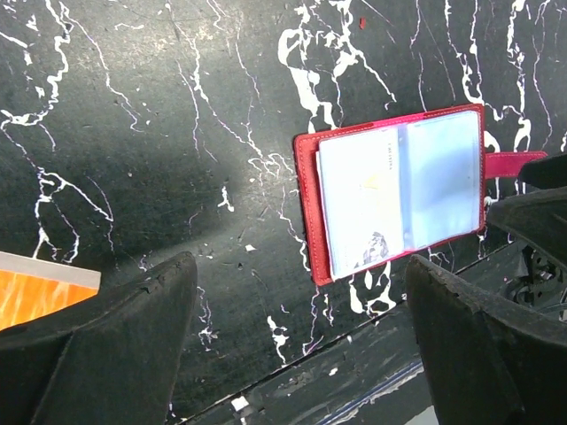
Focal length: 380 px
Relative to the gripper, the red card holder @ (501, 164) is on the right.
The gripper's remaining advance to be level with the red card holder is 14.8 cm.
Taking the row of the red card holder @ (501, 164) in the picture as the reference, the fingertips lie below it.
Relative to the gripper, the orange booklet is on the left.
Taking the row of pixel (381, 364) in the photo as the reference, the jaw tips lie above it.
